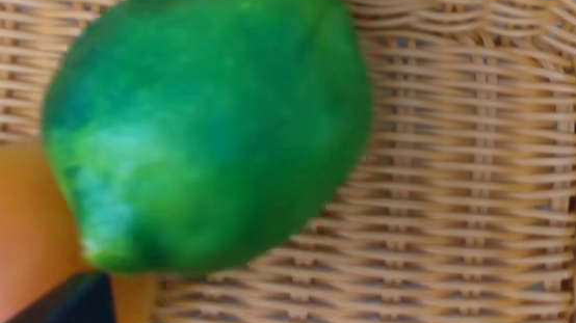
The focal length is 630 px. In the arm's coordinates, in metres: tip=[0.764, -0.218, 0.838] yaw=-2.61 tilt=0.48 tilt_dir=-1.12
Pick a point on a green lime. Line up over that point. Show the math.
Green lime: pixel (208, 112)
Going straight down, the gripper lands at: (322, 248)
Offset right in the image ≈ -0.029 m
Offset up in the image ≈ 0.036 m
Image right, in the arm's axes = (cos(yaw), sin(yaw)) = (cos(-2.61), sin(-2.61)) = (-0.862, -0.507)
Image up, in the arm's axes = (-sin(yaw), cos(yaw)) = (0.507, -0.862)
Move = offset right × image right + offset up × image up = -0.029 × (-0.862, -0.507) + 0.036 × (0.507, -0.862) = (0.043, -0.016) m
Goal = tip + move = (0.764, -0.218) + (0.043, -0.016) = (0.807, -0.234) m
Length of the move = √(0.043² + (-0.016)²) = 0.046 m
Lined up before the move (within 0.02 m)? 0.046 ≥ 0.02, so no
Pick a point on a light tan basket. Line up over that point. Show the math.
Light tan basket: pixel (479, 196)
Going straight down, the gripper lands at: (322, 248)
Offset right in the image ≈ 0.052 m
Offset up in the image ≈ 0.017 m
Image right, in the arm's axes = (cos(yaw), sin(yaw)) = (cos(-2.61), sin(-2.61)) = (-0.862, -0.507)
Image up, in the arm's axes = (-sin(yaw), cos(yaw)) = (0.507, -0.862)
Move = offset right × image right + offset up × image up = 0.052 × (-0.862, -0.507) + 0.017 × (0.507, -0.862) = (-0.036, -0.041) m
Goal = tip + move = (0.764, -0.218) + (-0.036, -0.041) = (0.728, -0.259) m
Length of the move = √((-0.036)² + (-0.041)²) = 0.055 m
Lined up before the move (within 0.02 m)? 0.055 ≥ 0.02, so no
